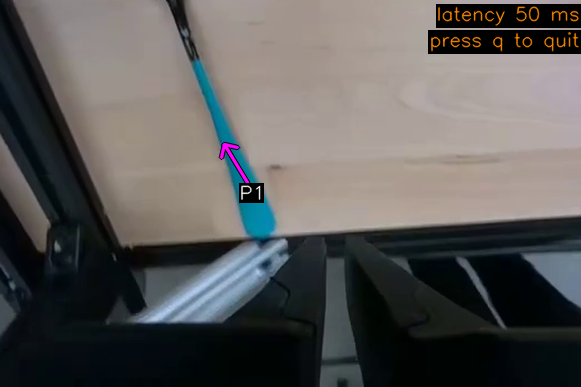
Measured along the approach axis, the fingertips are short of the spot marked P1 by 97 millimeters.
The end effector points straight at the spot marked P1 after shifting 54 millimeters to the left and 12 millimeters up.
